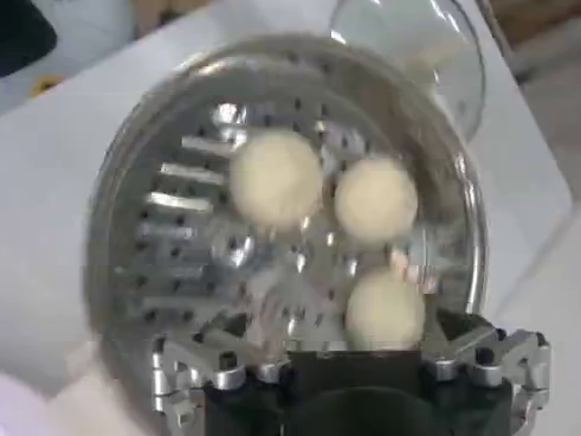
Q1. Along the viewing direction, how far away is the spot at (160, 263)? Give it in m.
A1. about 0.286 meters

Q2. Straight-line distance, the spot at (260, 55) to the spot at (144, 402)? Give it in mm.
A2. about 227 millimeters

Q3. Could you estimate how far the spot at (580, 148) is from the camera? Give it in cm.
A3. about 83.5 centimeters

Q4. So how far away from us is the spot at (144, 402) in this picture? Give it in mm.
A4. about 228 millimeters

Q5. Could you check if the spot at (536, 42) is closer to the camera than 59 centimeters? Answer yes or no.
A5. no

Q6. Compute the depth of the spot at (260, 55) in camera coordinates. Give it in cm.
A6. about 26.2 centimeters

